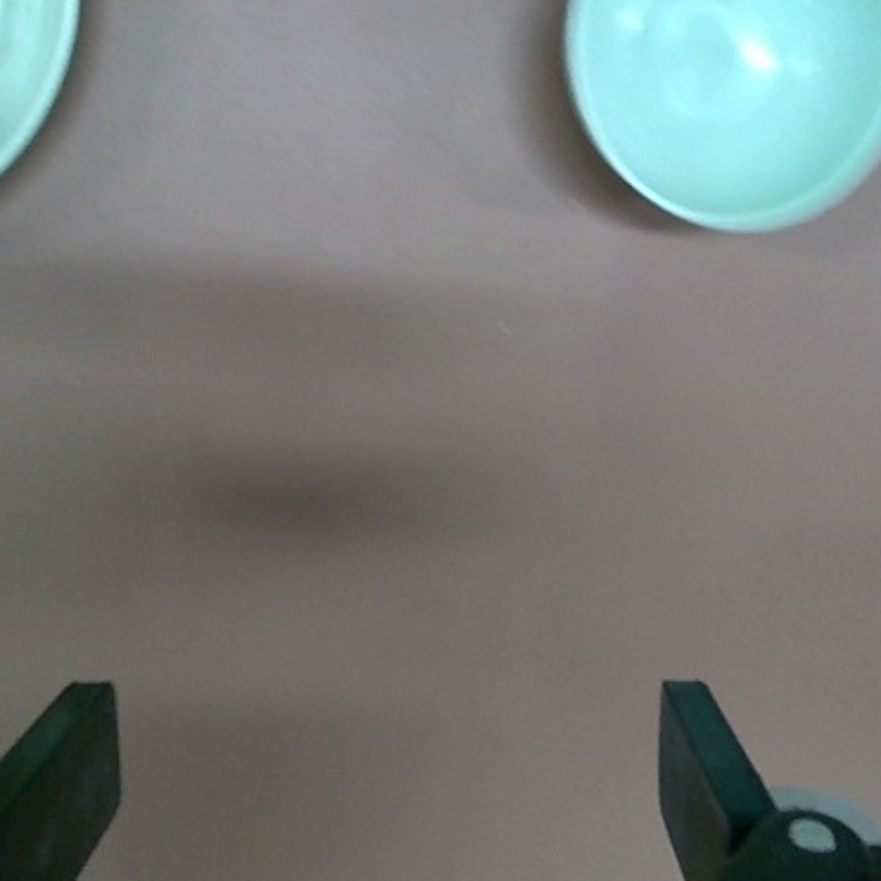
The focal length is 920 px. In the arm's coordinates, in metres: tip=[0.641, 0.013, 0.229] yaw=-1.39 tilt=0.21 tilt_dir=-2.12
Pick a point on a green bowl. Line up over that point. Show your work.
Green bowl: pixel (742, 32)
Going straight down, the gripper lands at: (337, 379)
Gap right in the image ≈ 0.172 m
Gap up in the image ≈ 0.140 m
Image right, in the arm's axes = (cos(yaw), sin(yaw)) = (cos(-1.39), sin(-1.39)) = (0.180, -0.984)
Image up, in the arm's axes = (-sin(yaw), cos(yaw)) = (0.984, 0.180)
Move = gap right × image right + gap up × image up = 0.172 × (0.180, -0.984) + 0.140 × (0.984, 0.180) = (0.169, -0.144) m
Goal = tip + move = (0.641, 0.013) + (0.169, -0.144) = (0.810, -0.131) m
Distance to move = √(0.169² + (-0.144)²) = 0.222 m
Lined up to begin with (within 0.02 m)? 0.222 ≥ 0.02, so no
